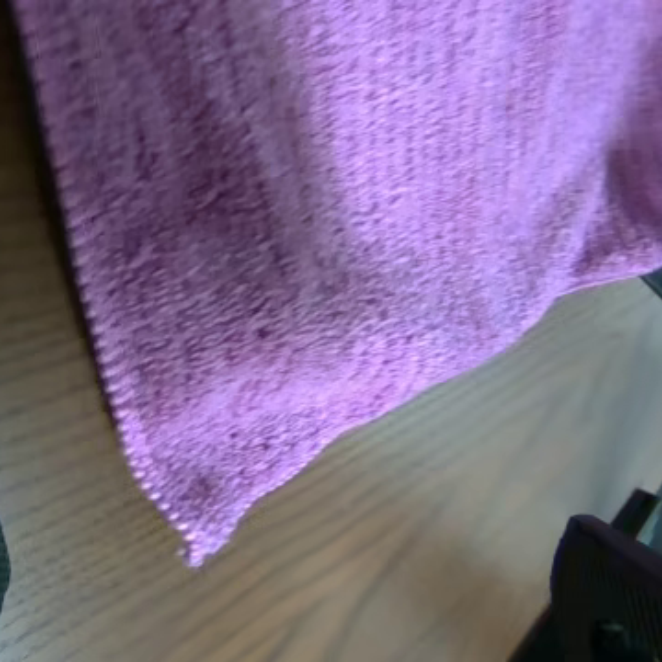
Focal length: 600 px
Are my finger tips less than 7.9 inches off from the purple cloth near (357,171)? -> Yes.
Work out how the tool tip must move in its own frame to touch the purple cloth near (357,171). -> 0.8 inches right, 1.7 inches up and 2.8 inches forward.
